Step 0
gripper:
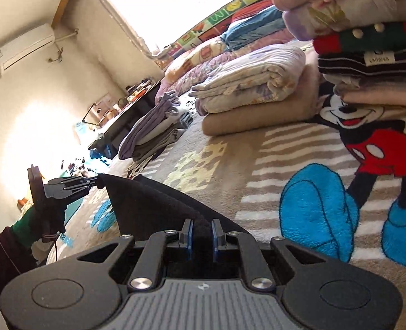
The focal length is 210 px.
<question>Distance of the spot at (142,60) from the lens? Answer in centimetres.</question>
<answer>194.1 centimeters</answer>
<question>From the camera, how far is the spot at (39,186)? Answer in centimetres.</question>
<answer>31.6 centimeters</answer>
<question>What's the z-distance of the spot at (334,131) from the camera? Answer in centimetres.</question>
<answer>22.7 centimeters</answer>
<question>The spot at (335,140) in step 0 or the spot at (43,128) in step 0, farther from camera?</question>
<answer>the spot at (43,128) in step 0</answer>
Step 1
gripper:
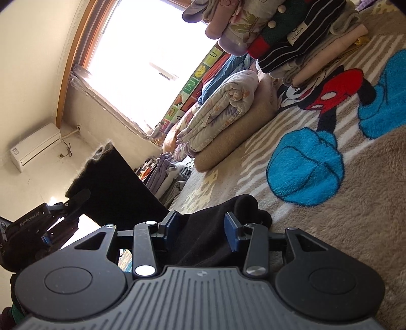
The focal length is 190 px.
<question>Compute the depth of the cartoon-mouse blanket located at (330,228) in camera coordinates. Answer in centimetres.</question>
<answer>8.4 centimeters</answer>
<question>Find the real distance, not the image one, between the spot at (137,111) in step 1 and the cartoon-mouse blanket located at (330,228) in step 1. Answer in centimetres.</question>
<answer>212.3 centimeters</answer>
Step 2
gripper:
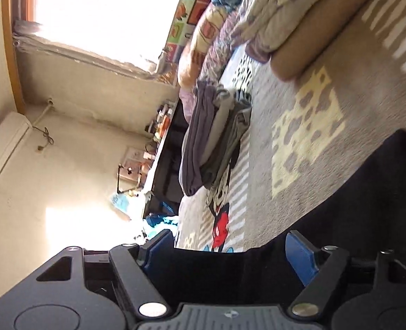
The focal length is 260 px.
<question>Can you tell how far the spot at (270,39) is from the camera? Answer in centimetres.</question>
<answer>34.3 centimeters</answer>
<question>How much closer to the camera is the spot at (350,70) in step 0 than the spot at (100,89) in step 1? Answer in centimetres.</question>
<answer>164.2 centimeters</answer>
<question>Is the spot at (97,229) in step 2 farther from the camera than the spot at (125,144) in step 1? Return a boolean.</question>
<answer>false</answer>
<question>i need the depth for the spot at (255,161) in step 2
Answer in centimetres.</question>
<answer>44.7 centimeters</answer>
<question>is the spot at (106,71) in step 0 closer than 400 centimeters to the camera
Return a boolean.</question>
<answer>true</answer>
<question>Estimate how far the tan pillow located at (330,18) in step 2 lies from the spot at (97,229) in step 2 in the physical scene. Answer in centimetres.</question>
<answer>204.2 centimeters</answer>
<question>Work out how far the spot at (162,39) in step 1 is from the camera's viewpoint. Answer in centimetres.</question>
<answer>155.3 centimeters</answer>
